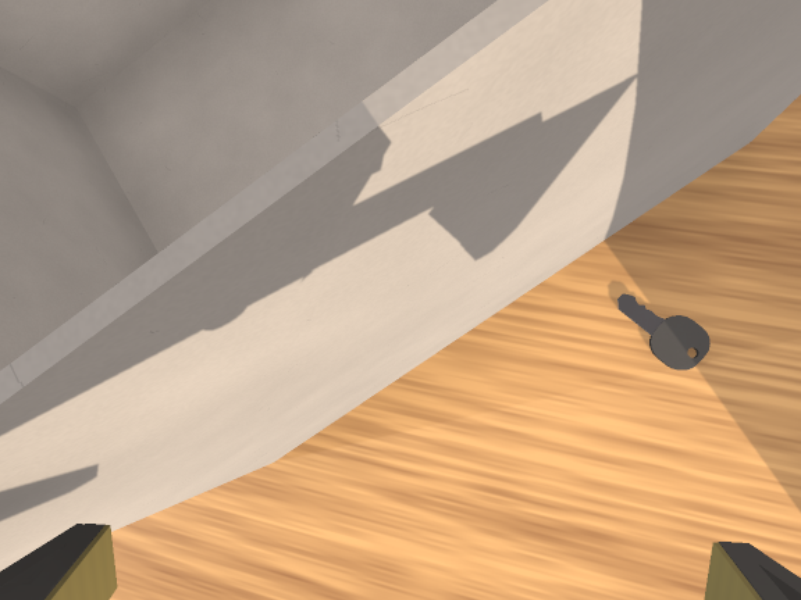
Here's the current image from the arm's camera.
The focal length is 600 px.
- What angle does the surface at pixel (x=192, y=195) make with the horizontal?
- ~0 degrees
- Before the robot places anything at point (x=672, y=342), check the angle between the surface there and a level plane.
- ~0 degrees
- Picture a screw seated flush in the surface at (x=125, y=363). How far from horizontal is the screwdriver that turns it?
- ~0 degrees
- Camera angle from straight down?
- ~13 degrees
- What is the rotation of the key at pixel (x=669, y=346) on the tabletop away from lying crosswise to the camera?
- ~41 degrees
